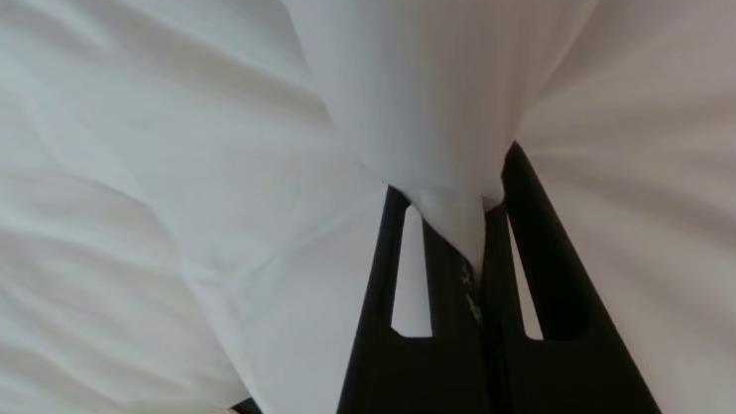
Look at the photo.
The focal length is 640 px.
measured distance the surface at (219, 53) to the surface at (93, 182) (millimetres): 100
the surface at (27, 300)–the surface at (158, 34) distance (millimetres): 152
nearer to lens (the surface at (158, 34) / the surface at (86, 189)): surface at (158, 34)
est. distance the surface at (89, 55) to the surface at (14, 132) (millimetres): 56
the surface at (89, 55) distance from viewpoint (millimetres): 241
